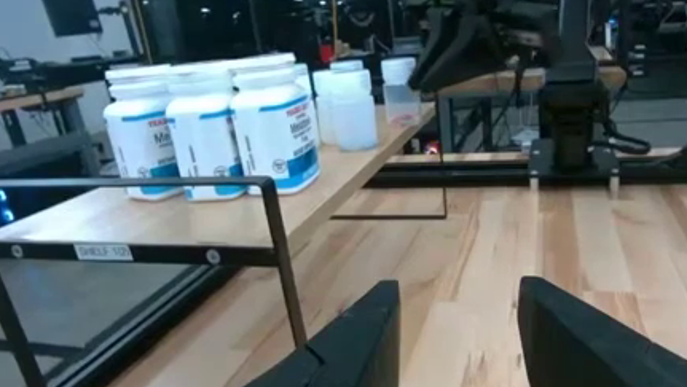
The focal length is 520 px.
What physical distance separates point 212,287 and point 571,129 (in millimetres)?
495

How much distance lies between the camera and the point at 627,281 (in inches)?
17.23

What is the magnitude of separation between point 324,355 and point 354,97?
35.3 centimetres

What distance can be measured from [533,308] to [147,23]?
4881mm

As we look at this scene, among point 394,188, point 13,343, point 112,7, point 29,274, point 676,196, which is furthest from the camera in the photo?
point 112,7

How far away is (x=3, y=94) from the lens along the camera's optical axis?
3.69 m

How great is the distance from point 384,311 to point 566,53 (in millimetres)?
655

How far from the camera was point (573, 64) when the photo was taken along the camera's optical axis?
2.093 ft

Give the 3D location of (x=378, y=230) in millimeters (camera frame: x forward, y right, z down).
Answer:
(635, 45, 46)

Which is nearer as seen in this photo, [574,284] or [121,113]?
[121,113]

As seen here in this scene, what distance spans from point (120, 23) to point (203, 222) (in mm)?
4455

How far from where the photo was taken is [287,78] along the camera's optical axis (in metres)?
0.32

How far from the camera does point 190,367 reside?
425 mm

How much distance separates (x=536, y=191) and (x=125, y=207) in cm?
52.9

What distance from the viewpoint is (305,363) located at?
0.226 feet

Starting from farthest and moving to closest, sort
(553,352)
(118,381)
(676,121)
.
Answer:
(676,121)
(118,381)
(553,352)

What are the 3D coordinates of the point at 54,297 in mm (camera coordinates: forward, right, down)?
(2652, -1378, 504)

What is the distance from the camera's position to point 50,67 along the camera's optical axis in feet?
12.66

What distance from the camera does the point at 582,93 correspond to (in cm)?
63.6

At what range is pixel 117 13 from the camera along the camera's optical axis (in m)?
4.21

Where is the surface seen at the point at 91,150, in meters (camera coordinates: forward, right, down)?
(3.798, -1.713, -0.290)

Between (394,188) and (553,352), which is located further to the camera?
(394,188)
